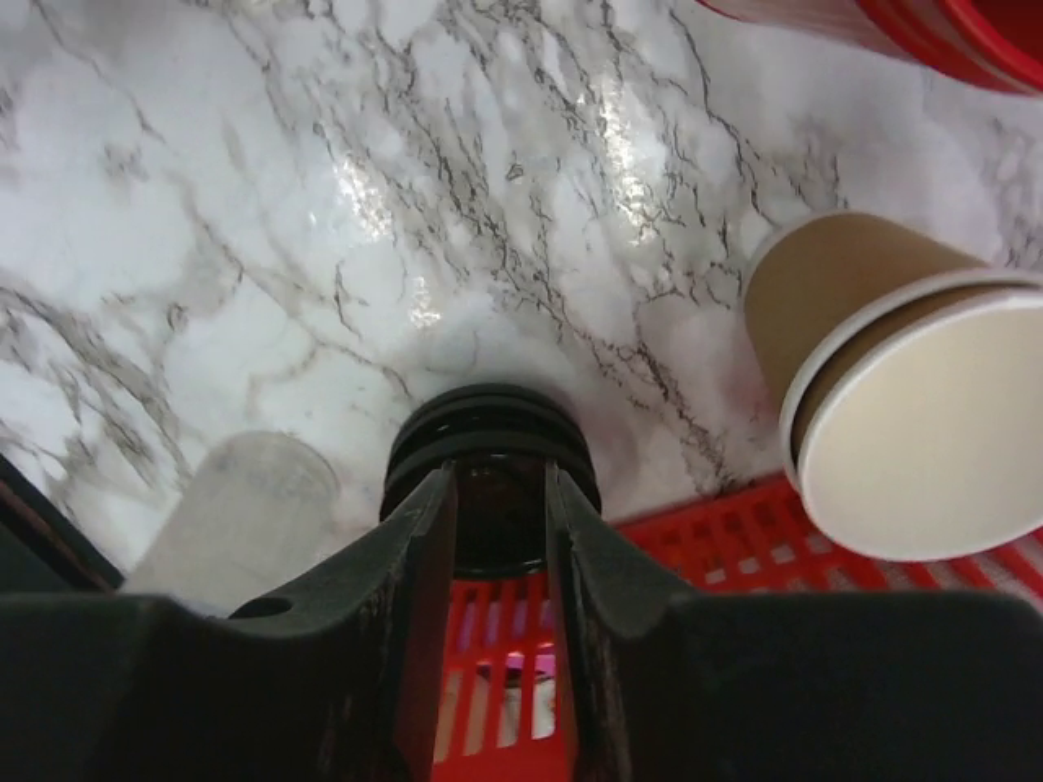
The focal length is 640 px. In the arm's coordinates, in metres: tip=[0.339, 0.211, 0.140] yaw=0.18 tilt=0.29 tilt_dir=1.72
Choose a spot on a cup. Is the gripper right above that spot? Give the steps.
Cup: at (853, 294)
Where the gripper would land: (505, 272)
Gap right in the picture ≈ 0.099 m
Gap up in the picture ≈ 0.024 m (as if seen from straight overhead; perspective puts the point's pixel below the landing spot)
Picture right, in the arm's axes = (cos(yaw), sin(yaw)) = (cos(0.18), sin(0.18)) = (0.984, 0.179)
Picture up, in the arm's axes = (-sin(yaw), cos(yaw)) = (-0.179, 0.984)
Move = gap right × picture right + gap up × picture up = 0.099 × (0.984, 0.179) + 0.024 × (-0.179, 0.984) = (0.093, 0.041) m
Goal = tip + move = (0.339, 0.211) + (0.093, 0.041) = (0.432, 0.252) m
Length of the move = √(0.093² + 0.041²) = 0.102 m
Lined up (within 0.02 m)? 0.102 ≥ 0.02, so no
